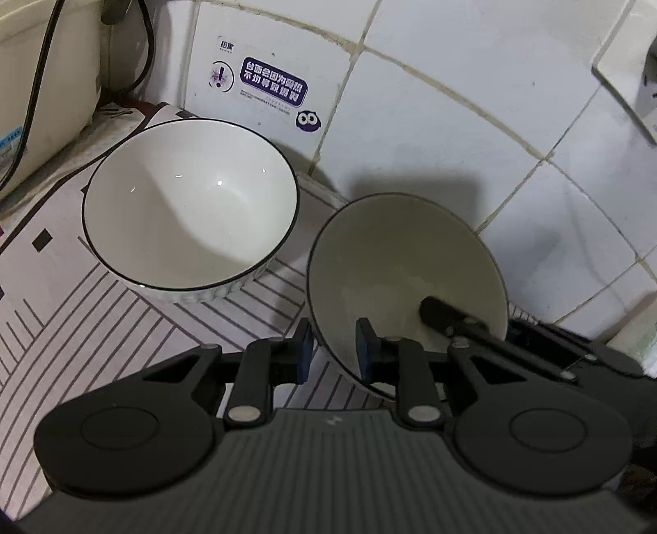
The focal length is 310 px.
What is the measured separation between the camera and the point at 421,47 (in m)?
0.16

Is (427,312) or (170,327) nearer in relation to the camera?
(170,327)

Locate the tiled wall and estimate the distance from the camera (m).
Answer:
(472,103), 0.171 m

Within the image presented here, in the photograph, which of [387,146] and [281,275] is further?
[387,146]

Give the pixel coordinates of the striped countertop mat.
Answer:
[103,312]

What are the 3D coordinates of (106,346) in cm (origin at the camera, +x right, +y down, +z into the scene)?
(-12.6, 5.0, 13.3)

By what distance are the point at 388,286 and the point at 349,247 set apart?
3.5 centimetres

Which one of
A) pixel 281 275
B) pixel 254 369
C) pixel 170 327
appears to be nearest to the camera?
pixel 254 369

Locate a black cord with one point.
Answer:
(35, 82)

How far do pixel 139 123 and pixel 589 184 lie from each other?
0.39 metres

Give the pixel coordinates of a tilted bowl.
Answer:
(394, 263)

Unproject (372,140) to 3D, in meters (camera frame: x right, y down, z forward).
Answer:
(0.031, -0.088, 0.221)

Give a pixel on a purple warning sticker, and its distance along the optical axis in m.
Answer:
[273,80], 0.212 m

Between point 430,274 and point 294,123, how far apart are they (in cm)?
15.8

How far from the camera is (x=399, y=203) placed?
0.595ft

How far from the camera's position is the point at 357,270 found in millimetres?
177

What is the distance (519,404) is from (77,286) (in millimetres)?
220

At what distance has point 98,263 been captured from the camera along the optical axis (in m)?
0.16

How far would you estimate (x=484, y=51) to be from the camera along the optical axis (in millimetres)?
143

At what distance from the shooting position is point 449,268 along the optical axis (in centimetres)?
18.0

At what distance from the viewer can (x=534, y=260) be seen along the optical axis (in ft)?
0.75

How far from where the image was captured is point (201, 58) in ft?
0.70
